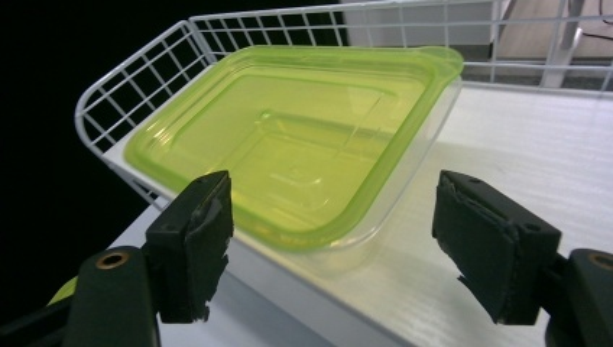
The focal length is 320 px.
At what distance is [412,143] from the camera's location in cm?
11.1

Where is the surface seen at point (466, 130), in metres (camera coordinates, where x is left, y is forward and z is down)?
(-0.086, 0.167, -0.023)

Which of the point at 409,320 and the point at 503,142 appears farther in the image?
the point at 503,142

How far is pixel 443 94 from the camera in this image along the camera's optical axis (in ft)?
0.413

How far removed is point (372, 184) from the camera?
10.2 centimetres

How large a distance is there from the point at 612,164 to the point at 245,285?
0.352 metres

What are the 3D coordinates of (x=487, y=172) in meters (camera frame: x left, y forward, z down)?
(-0.086, 0.147, 0.000)

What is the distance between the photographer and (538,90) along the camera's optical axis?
169 millimetres

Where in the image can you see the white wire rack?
(146, 65)

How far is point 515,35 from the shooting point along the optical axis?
1447 mm

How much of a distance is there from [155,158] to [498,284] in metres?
0.166

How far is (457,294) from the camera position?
0.389ft

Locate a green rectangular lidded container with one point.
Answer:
[289, 138]

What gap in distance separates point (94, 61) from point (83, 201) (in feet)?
1.364

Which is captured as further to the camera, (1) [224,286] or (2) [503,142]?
(1) [224,286]

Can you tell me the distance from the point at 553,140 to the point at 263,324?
314 millimetres

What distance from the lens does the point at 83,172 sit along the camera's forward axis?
0.837 metres

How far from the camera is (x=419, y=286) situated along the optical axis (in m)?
0.124

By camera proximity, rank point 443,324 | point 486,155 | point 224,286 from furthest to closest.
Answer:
point 224,286
point 486,155
point 443,324
